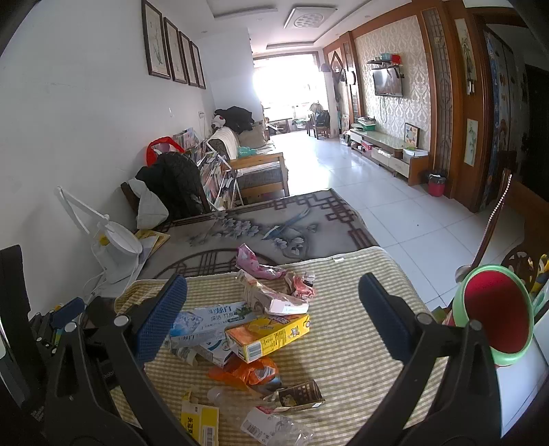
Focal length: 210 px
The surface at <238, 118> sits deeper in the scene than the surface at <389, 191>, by 1.0 m.
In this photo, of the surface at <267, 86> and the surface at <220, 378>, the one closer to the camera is the surface at <220, 378>.
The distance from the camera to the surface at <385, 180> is 2.4 m.
